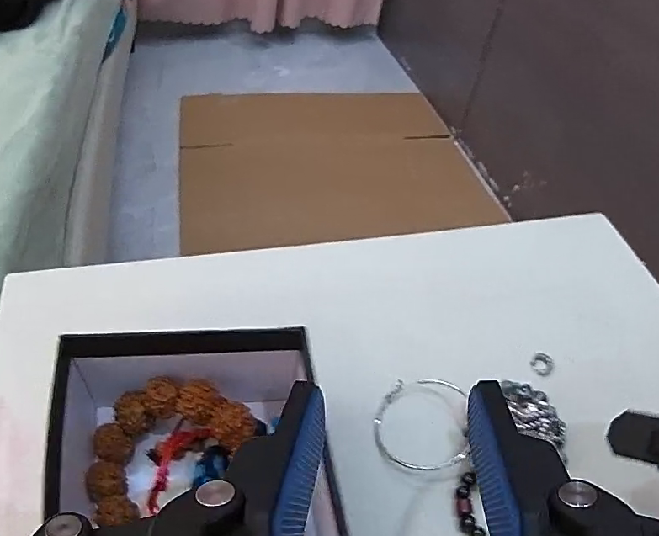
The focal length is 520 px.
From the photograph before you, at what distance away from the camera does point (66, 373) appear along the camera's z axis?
18.6 cm

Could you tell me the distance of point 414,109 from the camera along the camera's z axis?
134.6 centimetres

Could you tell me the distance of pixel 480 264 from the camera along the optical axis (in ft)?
1.08

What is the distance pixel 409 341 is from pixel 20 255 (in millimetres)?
278

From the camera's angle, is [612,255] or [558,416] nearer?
[558,416]

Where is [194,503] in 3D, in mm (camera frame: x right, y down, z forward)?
(-23, 38, 77)

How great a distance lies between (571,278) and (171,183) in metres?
0.88

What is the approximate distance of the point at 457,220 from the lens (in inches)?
41.19

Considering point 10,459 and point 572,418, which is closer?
point 10,459

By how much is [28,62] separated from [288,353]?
1.635 ft

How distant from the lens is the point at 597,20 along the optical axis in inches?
29.11

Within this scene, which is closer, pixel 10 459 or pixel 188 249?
pixel 10 459

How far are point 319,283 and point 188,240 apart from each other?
2.239ft

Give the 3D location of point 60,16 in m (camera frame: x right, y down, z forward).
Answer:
(-0.370, -0.329, 0.568)

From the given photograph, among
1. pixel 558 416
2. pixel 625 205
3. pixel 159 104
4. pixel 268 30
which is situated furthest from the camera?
pixel 268 30

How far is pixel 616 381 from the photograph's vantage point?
0.27 metres

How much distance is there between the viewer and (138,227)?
936 mm

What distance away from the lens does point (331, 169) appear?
1.12 m

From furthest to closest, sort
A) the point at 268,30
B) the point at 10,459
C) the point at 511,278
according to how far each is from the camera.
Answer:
the point at 268,30
the point at 511,278
the point at 10,459

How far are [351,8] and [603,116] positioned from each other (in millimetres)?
1033

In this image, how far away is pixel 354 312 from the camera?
0.29 meters

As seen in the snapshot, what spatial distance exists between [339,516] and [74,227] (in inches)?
19.92

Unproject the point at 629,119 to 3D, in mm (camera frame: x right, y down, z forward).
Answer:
(482, -243, 715)
